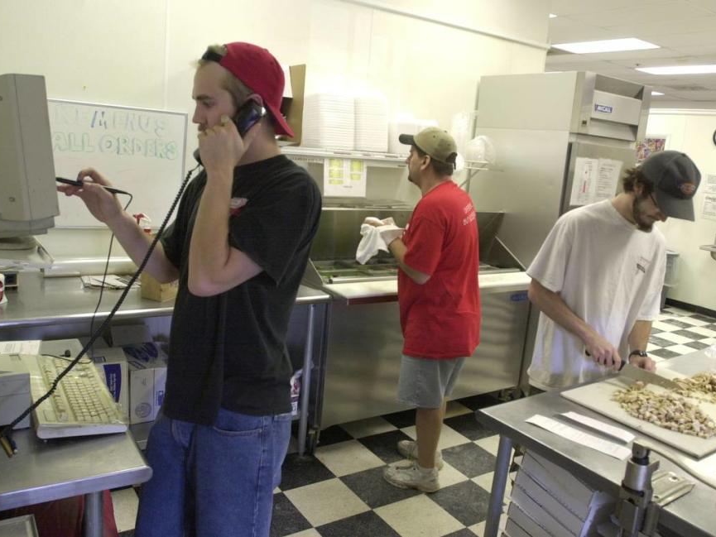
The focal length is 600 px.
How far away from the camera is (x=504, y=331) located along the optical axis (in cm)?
361

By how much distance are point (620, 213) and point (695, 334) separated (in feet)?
14.6

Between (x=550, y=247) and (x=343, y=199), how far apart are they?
161 centimetres

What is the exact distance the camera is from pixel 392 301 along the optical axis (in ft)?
10.0

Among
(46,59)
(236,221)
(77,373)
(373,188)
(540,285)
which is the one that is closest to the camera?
(236,221)

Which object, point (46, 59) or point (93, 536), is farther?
point (46, 59)

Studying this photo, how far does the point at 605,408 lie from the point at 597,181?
7.66 ft

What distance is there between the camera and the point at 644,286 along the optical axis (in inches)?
85.5

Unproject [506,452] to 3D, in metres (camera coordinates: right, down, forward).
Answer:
(0.43, 0.52, 1.69)

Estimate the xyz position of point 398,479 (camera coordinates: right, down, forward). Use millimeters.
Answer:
(187, 972, 2744)

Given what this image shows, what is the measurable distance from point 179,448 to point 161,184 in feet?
6.18

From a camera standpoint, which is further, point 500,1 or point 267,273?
point 500,1

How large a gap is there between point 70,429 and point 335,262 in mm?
2181

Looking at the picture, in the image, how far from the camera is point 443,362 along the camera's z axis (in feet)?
8.54

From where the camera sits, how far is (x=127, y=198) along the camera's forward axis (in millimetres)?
2887

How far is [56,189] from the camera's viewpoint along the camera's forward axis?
1.26 metres

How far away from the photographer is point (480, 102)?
402 centimetres

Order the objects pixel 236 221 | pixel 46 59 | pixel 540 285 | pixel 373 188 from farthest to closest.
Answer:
pixel 373 188
pixel 46 59
pixel 540 285
pixel 236 221

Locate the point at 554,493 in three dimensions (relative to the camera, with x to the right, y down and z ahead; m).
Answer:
(0.51, 0.58, 1.53)

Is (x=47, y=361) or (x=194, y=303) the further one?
(x=47, y=361)

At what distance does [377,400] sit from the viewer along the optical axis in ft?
10.4

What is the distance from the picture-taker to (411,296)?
8.47 ft

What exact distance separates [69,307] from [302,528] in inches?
49.3
